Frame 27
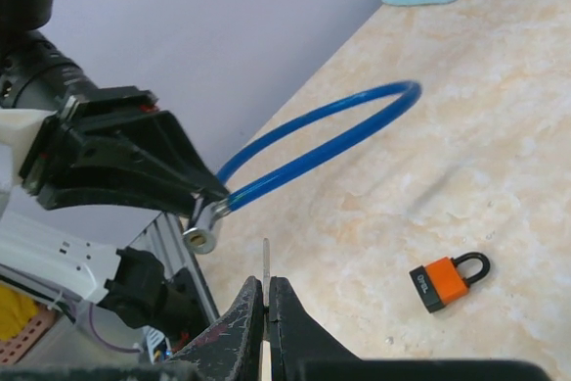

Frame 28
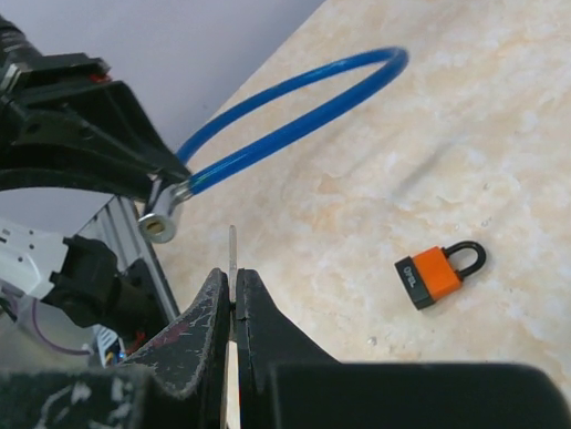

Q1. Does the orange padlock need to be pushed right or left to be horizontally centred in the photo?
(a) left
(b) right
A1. (a) left

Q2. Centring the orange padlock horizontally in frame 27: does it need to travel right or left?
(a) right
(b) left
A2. (b) left

